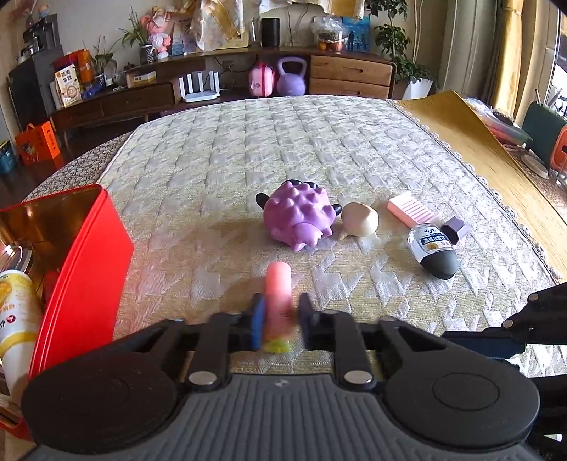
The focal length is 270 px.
the purple spiky toy how wide
Report lengths in inches.
1.9

What's the range from the camera to the purple kettlebell? Report lengths in inches.
53.7

Between the pink cylinder and the pink ridged block, which is at greater depth?
pink ridged block

For the purple cap and the red open tin box, which is farther from the camera?
purple cap

Is the cream garlic-like ball more than 2 in in width? Answer yes or no.
No.

